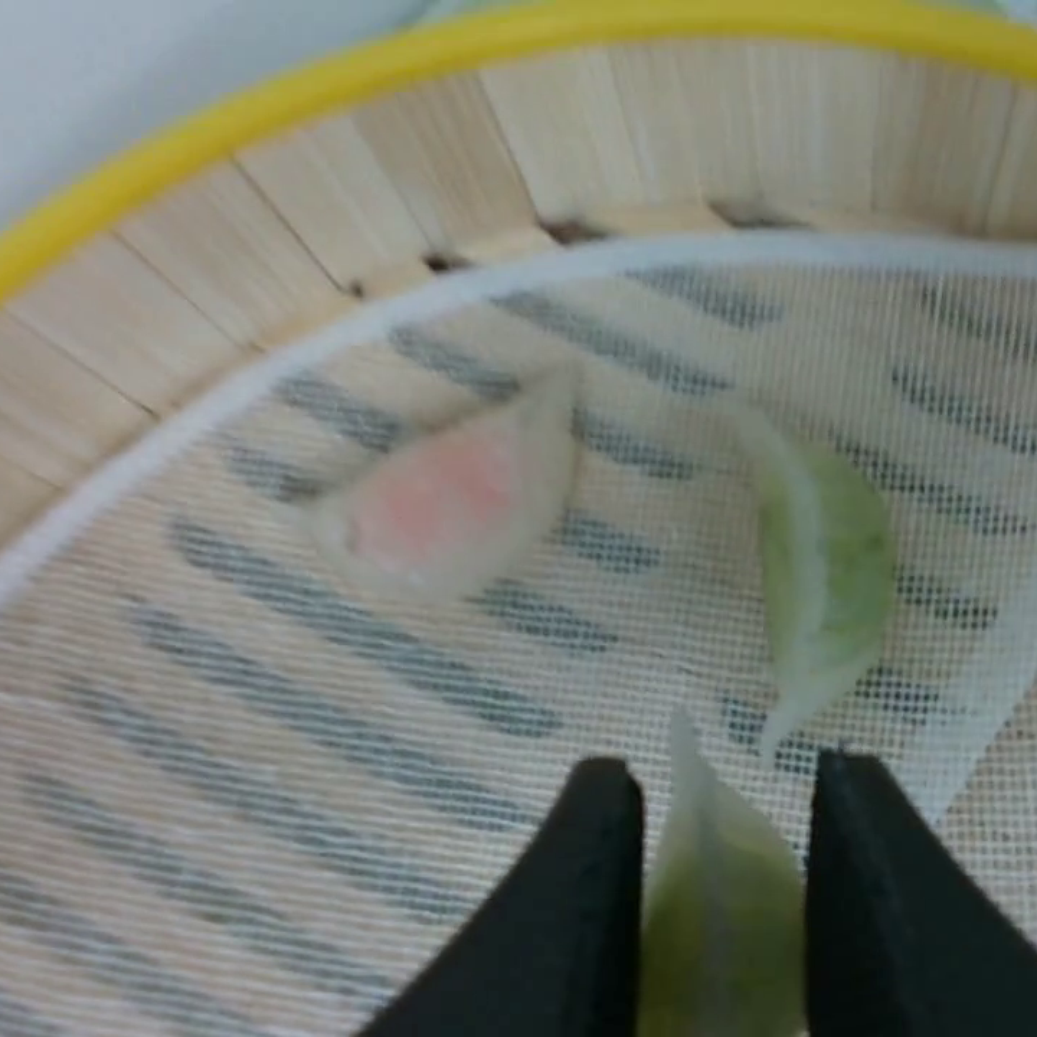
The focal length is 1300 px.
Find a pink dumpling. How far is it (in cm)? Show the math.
Pixel: (434, 506)
Endpoints: (343, 568), (575, 452)
Size in the image = sqrt((575 - 343)**2 + (568 - 452)**2) = 259 px
True size ~ 3.9 cm
Depth = focal length * true size / size in the image = 1300 * 3.9 / 259 = 19.6 cm
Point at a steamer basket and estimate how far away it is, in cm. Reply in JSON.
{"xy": [664, 128], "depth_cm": 19.3}
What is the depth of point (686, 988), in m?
0.10
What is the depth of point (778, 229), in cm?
20.1
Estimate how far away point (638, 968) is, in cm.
10.5
